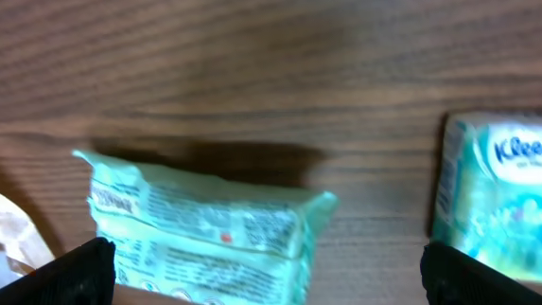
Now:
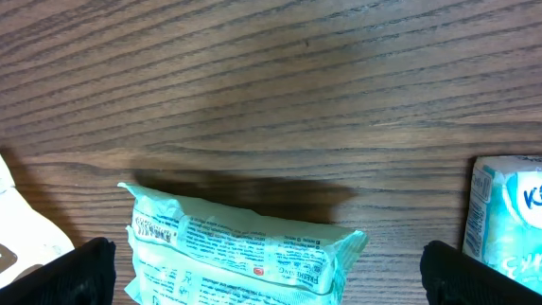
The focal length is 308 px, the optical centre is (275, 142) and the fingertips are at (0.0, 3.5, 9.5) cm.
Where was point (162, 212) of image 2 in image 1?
[121, 180]
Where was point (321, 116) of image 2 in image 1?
[287, 74]
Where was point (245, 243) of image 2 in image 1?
[210, 209]
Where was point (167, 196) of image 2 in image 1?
[127, 163]
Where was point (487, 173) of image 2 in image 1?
[459, 129]
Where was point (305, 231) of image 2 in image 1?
[273, 195]
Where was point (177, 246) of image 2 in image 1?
[139, 216]
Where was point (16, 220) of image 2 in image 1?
out of view
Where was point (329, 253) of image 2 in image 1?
[298, 216]
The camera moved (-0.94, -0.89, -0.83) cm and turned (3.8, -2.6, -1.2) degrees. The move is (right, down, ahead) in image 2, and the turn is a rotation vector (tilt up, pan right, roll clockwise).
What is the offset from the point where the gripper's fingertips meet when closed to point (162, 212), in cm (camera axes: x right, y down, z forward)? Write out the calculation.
Match in image 1: (121, 180)
Lens distortion: small
With the camera's turn undone = (121, 180) rotated by (-3.8, 2.6, 1.2) degrees = (136, 197)
Disparity in x = 136 - 162 = -26 px
Pixels from centre = 136 - 275 = -139 px
Depth = (focal length * move right - pixels from centre * move ahead) / disparity = (308 * (-0.94) - (-139) * (-0.83)) / (-26) = (-289.52 - 115.37) / (-26) = -404.89 / (-26) = 15.6 cm
Right of the camera = (x - centre x) * depth / focal length = (162 - 275) * 15.6 / 308 = -5.7 cm
Down from the camera = (y - centre y) * depth / focal length = (212 - 142) * 15.6 / 308 = 3.5 cm
Offset = (right, down, depth) - fingertips = (-5.7, 3.5, 15.6) - (0.0, 3.5, 9.5) = (-5.7, 0.0, 6.1) cm
Between the fingers? no
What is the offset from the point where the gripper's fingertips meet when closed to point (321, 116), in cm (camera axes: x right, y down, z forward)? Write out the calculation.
Match in image 1: (287, 74)
Lens distortion: small
With the camera's turn undone = (287, 74) rotated by (-3.8, 2.6, 1.2) degrees = (302, 95)
Disparity in y = 95 - 116 = -21 px
Pixels from centre = 95 - 142 = -47 px
Depth = (focal length * move down - pixels from centre * move ahead) / disparity = (308 * (-0.89) - (-47) * (-0.83)) / (-21) = (-274.12 - 39.01) / (-21) = -313.13 / (-21) = 14.9 cm
Right of the camera = (x - centre x) * depth / focal length = (321 - 275) * 14.9 / 308 = 2.2 cm
Down from the camera = (y - centre y) * depth / focal length = (116 - 142) * 14.9 / 308 = -1.3 cm
Offset = (right, down, depth) - fingertips = (2.2, -1.3, 14.9) - (0.0, 3.5, 9.5) = (2.2, -4.8, 5.4) cm
Between the fingers? no
